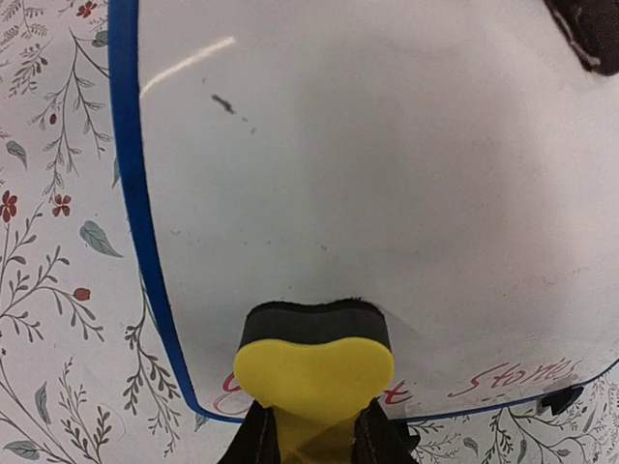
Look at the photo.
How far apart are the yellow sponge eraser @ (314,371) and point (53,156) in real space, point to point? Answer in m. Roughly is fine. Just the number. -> 0.20
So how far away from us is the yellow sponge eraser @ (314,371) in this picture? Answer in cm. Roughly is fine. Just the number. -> 7
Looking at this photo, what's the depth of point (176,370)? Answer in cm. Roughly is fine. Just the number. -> 11
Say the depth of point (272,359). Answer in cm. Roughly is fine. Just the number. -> 7
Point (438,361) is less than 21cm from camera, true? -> yes
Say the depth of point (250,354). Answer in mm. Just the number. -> 72
